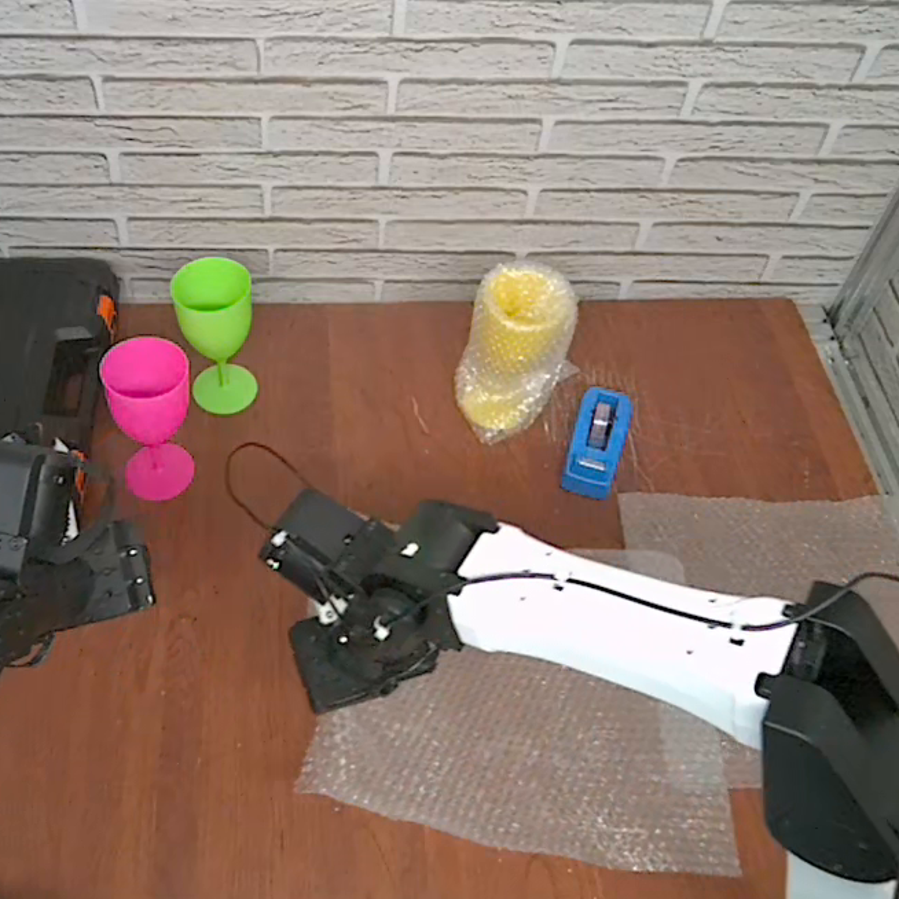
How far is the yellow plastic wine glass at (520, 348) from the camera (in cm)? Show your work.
Actual size ≈ 18.8 cm
Endpoints: (505, 433), (534, 263)
Size in the image = sqrt((534 - 505)^2 + (433 - 263)^2) = 172 px
Focal length ≈ 1000 px
Distance from the camera = focal length * actual size / size in the image = 1000 * 18.8 / 172 = 109.3 cm
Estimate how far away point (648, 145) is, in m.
1.090
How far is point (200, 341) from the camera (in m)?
1.038
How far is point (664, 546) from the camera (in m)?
1.016
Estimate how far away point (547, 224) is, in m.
1.181
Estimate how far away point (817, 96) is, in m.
1.046
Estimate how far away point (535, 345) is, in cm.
100.3
